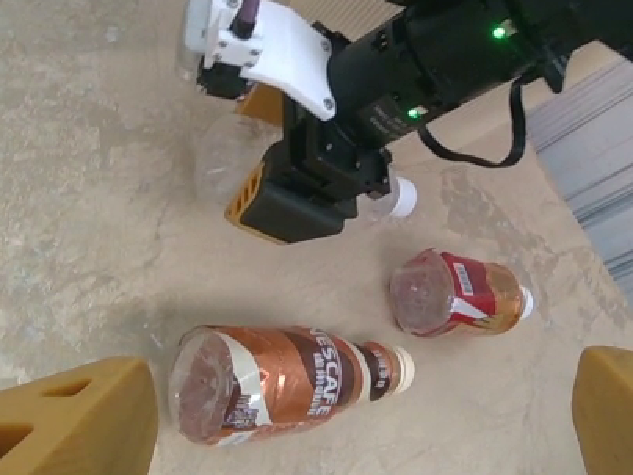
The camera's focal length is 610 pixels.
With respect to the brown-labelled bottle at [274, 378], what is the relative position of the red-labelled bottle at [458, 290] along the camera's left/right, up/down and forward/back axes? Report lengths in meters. Right: 0.112 m, then up: 0.015 m, then forward: 0.127 m.
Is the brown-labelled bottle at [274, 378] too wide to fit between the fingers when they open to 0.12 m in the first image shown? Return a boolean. False
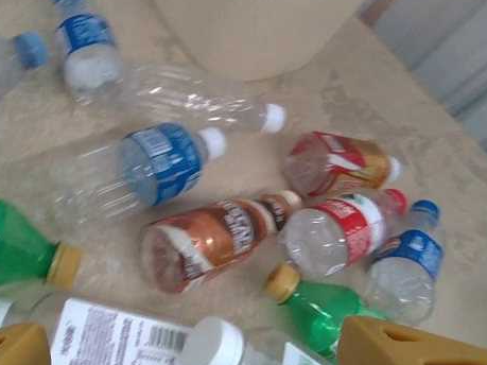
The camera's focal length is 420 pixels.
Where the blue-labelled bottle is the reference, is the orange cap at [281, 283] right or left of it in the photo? Right.
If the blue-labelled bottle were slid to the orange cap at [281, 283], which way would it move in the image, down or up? Down.
